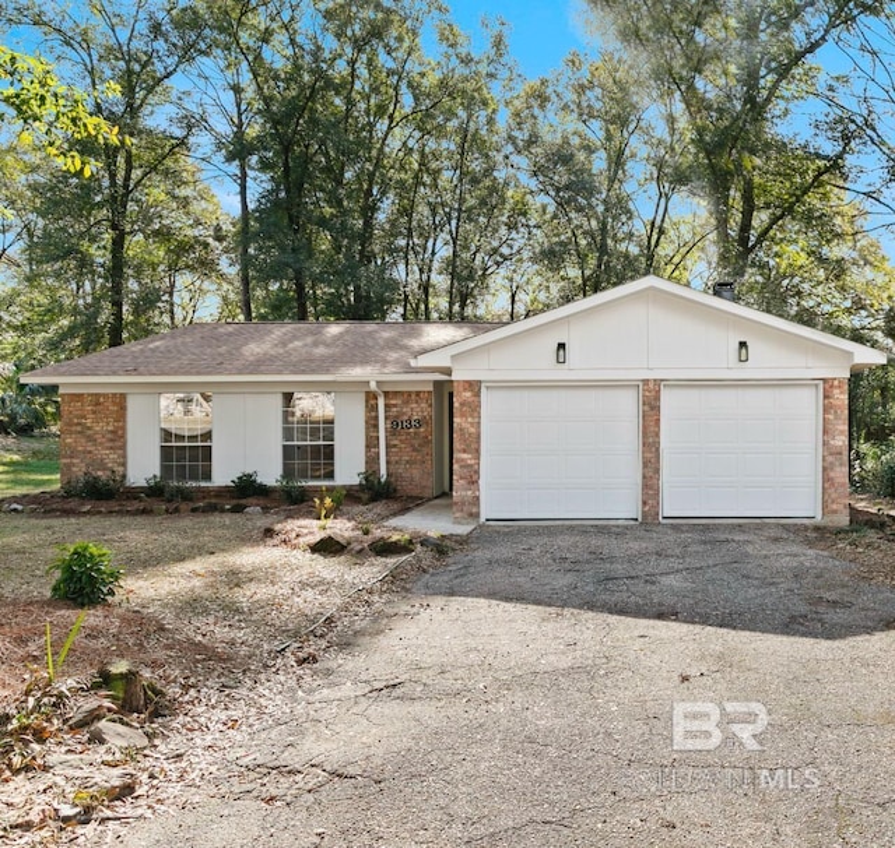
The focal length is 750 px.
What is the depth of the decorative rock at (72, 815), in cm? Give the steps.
Edges: (56, 810), (92, 813)
Actual size ≈ 15.9 cm
Size in pixels = sqrt((92 - 56)^2 + (813 - 810)^2) = 36 px
Distance from the camera = focal length * actual size / size in pixels = 750 * 15.9 / 36 = 331.2 cm
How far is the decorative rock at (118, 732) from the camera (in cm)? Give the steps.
Edges: (89, 728), (149, 744)
Actual size ≈ 32.8 cm
Size in pixels = sqrt((149 - 89)^2 + (744 - 728)^2) = 62 px
Distance from the camera = focal length * actual size / size in pixels = 750 * 32.8 / 62 = 396.8 cm
